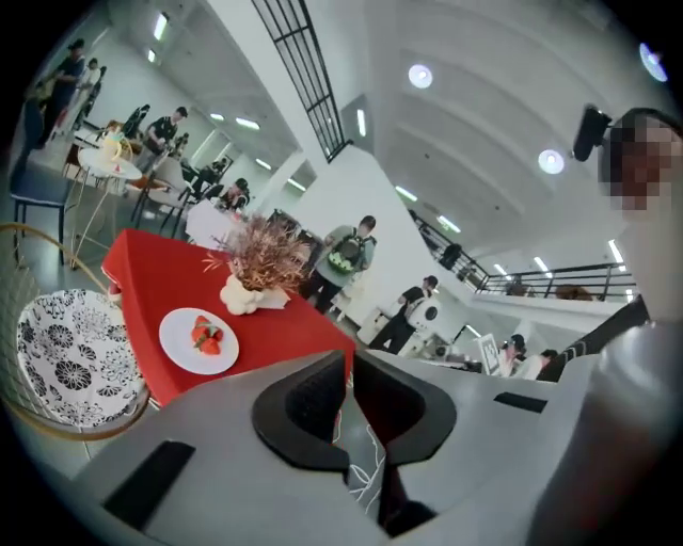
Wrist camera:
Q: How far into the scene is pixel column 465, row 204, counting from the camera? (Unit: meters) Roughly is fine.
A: Roughly 3.97 meters.
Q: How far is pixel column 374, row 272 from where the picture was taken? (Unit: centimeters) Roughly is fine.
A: That's 328 centimeters.
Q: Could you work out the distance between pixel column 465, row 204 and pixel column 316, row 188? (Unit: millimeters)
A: ~4296 millimeters
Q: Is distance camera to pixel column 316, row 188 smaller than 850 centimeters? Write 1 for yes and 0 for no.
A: 1
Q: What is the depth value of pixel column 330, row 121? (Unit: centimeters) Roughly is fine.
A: It's 292 centimeters away.
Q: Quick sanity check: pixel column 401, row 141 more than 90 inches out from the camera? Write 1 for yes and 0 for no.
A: 1
